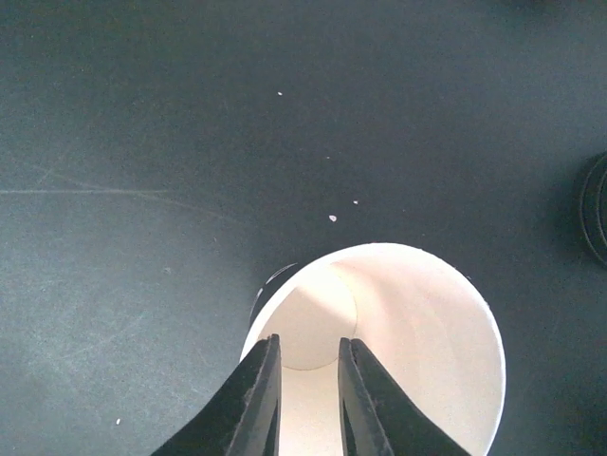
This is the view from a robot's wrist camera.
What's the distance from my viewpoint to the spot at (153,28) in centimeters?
20.5
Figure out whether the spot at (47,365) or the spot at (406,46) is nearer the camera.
spot at (47,365)
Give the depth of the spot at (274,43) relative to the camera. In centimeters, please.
21.8
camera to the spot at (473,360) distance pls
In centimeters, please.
12.7
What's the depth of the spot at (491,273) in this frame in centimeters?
24.5
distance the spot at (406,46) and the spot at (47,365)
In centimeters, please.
27.7
